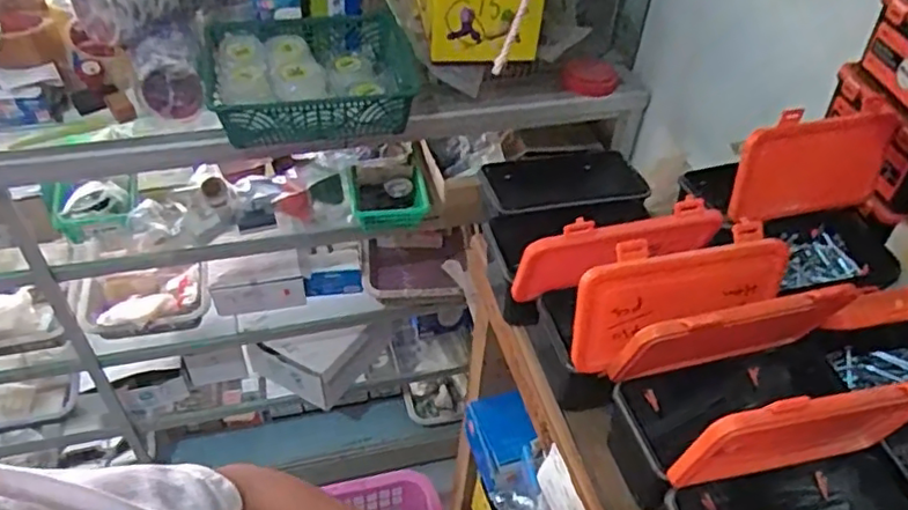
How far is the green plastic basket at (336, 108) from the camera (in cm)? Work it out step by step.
Endpoints: (206, 91), (420, 72)
Physical span ≈ 32.1 cm
Span in pixels = √((420 - 206)² + (91 - 72)²) = 215 px
Focal length ≈ 670 px
Distance = focal length · physical span / span in pixels = 670 · 32.1 / 215 = 100.0 cm
